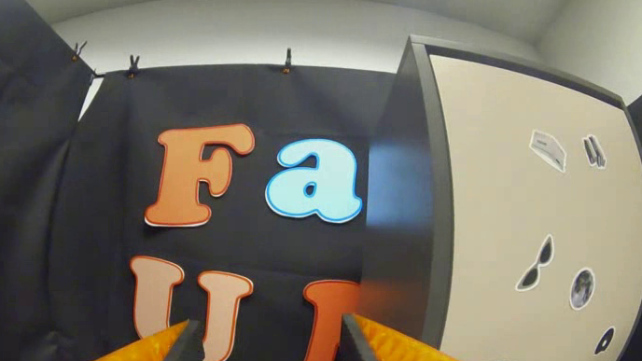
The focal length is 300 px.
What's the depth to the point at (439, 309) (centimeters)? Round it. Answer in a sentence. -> The estimated depth of the point at (439, 309) from the camera is 20 centimeters.
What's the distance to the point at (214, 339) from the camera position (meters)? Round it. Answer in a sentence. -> The point at (214, 339) is at a depth of 0.52 meters.
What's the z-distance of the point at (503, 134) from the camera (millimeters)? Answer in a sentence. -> The point at (503, 134) has a depth from the camera of 252 millimeters.
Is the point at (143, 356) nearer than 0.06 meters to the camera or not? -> No
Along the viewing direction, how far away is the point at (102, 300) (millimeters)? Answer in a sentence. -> Seen from the camera, the point at (102, 300) lies at a depth of 547 millimeters.
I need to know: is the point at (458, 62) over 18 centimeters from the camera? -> Yes
